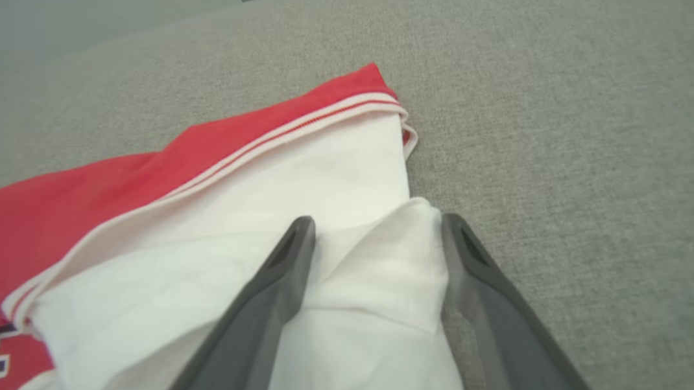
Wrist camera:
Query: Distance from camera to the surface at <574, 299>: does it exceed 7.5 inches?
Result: nope
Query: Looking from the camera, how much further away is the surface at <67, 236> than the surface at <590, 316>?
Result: 2 inches.
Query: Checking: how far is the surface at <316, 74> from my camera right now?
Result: About 7 inches.
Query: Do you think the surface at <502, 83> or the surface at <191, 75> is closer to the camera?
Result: The surface at <502, 83> is nearer the lens.
